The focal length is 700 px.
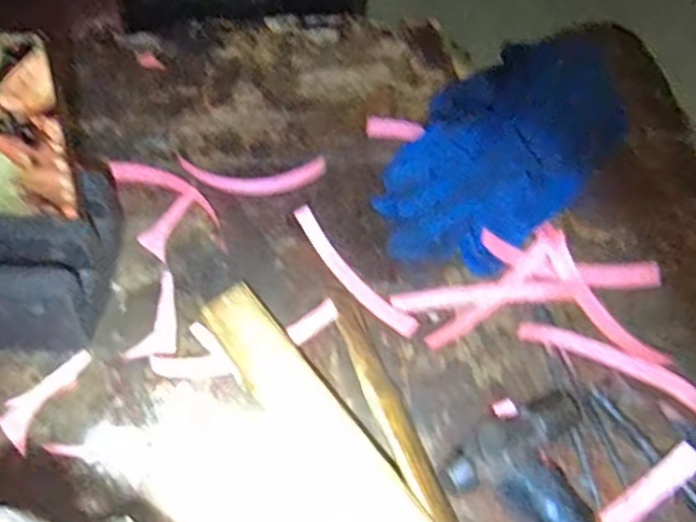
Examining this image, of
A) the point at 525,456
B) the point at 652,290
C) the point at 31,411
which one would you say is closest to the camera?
the point at 525,456

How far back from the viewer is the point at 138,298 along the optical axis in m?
0.573

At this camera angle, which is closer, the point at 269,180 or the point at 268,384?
the point at 268,384

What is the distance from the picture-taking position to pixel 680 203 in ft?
2.041

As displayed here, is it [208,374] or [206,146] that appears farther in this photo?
[206,146]

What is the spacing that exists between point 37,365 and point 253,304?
166mm

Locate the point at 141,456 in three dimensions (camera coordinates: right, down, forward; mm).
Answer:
(-144, 136, 488)

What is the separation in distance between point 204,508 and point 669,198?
469 millimetres

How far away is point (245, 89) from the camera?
71.2 cm

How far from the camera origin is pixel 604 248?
1.969ft

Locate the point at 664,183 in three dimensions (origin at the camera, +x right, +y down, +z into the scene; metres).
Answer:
(0.287, -0.070, 0.636)

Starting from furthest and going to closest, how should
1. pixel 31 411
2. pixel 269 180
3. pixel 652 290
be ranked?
pixel 269 180 → pixel 652 290 → pixel 31 411

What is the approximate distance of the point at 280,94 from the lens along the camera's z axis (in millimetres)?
710

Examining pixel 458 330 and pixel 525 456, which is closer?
pixel 525 456

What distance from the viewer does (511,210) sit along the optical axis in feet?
1.975

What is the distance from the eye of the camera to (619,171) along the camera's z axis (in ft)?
2.099

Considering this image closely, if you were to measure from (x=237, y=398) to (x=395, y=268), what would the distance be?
0.552ft

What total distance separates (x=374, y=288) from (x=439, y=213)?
91 mm

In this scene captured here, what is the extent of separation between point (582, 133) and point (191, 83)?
38.8 cm

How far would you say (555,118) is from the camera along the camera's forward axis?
66.0 centimetres

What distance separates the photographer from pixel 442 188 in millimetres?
618

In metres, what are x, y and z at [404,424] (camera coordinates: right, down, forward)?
(0.039, 0.113, 0.486)

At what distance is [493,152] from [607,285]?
15.5cm
